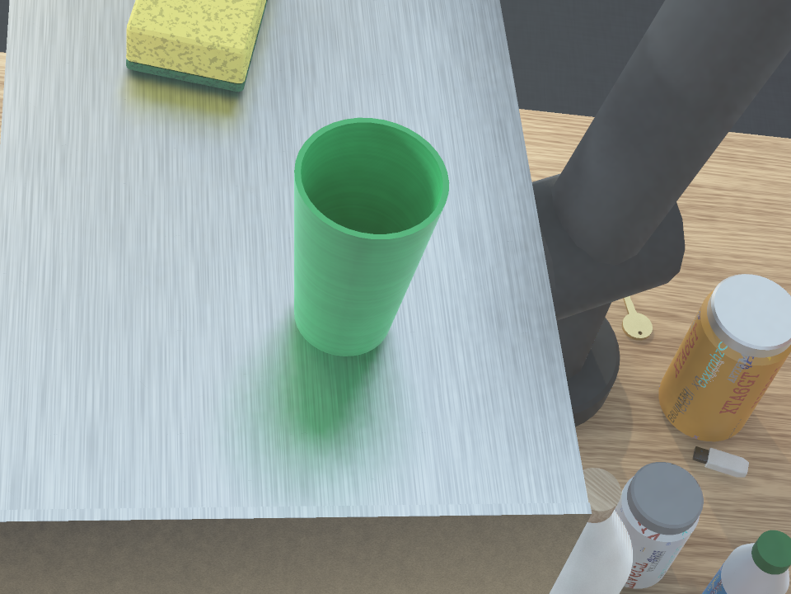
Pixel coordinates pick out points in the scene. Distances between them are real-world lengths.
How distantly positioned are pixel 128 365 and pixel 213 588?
0.125m

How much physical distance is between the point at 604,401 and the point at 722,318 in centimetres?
14.9

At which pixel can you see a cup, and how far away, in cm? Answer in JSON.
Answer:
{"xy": [367, 198], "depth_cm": 80.1}

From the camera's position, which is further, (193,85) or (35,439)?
(193,85)

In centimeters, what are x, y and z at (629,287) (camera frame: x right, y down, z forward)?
(18.1, -0.7, 123.2)

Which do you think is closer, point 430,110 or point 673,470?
point 430,110

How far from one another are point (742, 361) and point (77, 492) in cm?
67.8

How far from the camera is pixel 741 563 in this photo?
119.3 cm

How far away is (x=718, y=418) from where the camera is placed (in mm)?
1346

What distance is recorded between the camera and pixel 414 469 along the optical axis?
31.08 inches

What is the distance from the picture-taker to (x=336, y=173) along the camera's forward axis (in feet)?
2.572

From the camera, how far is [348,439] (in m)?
0.794

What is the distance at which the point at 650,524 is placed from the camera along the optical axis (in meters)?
1.207

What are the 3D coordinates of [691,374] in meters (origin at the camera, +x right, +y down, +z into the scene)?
(0.246, 0.064, 1.326)

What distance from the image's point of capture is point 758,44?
0.955m

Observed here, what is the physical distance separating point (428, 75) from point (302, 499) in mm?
294

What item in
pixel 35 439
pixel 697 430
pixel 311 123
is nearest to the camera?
pixel 35 439

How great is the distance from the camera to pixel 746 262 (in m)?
1.507

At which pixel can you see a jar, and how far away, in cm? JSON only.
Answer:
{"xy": [727, 358], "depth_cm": 128.1}
